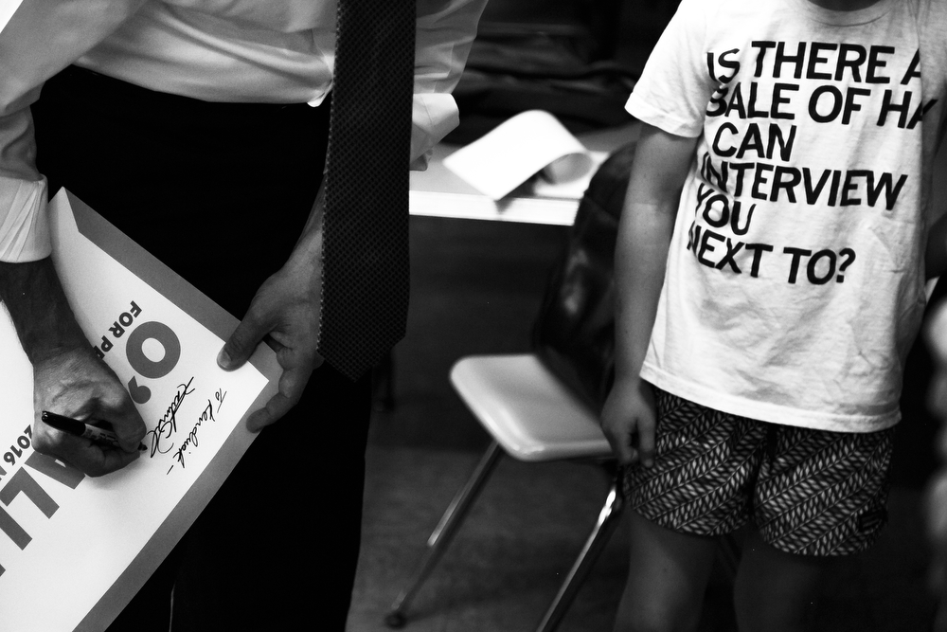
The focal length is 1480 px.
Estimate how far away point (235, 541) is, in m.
1.704
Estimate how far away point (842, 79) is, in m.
1.727
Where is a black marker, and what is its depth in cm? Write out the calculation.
Position in the image: (83, 429)
Edges: (40, 415), (146, 449)
Span in pixels = √((146 - 40)² + (449 - 415)²) = 111 px
Physical span ≈ 11.3 cm
Depth = focal length × physical span / span in pixels = 1480 × 11.3 / 111 = 150.7 cm
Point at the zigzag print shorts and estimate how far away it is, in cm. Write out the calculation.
Position in the image: (762, 480)
Edges: (630, 467), (885, 497)
Span in pixels = √((885 - 630)² + (497 - 467)²) = 257 px
Physical span ≈ 32.5 cm
Depth = focal length × physical span / span in pixels = 1480 × 32.5 / 257 = 187.2 cm
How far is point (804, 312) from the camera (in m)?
1.795
